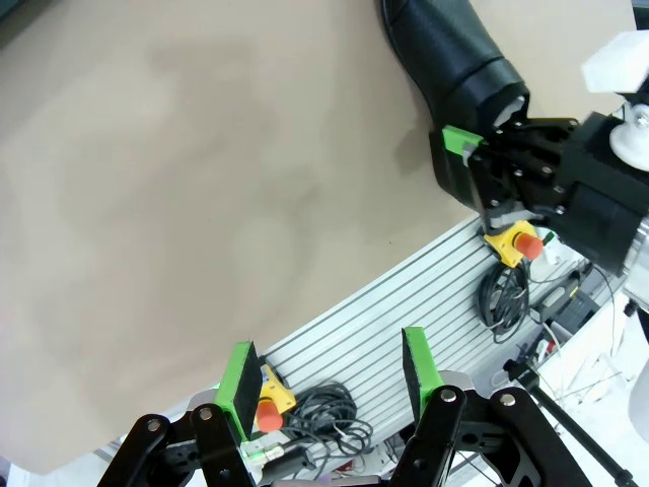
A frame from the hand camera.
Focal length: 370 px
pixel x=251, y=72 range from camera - 10.2 inches
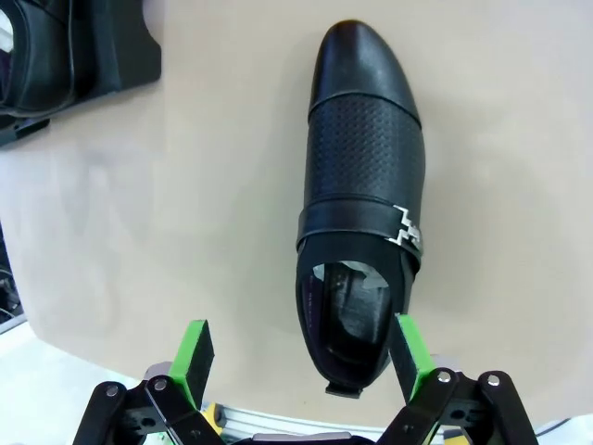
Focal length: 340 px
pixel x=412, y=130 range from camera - 8.4 inches
